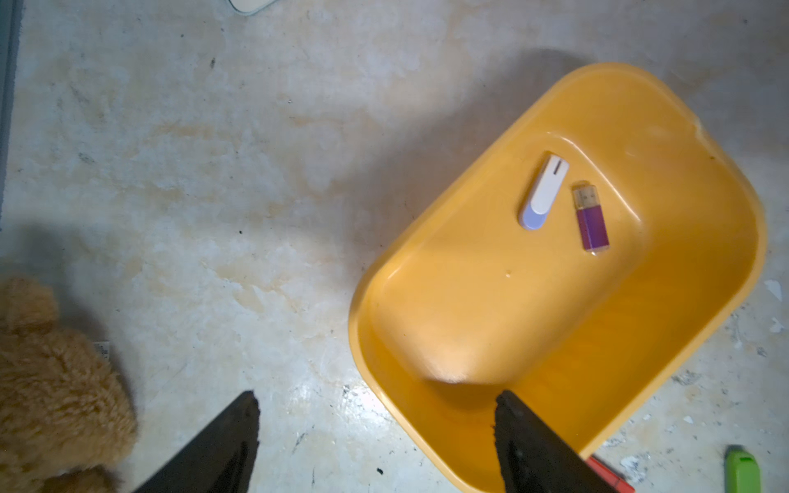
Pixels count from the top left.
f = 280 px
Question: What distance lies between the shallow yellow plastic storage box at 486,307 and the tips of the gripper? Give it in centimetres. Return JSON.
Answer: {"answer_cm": 15.3}

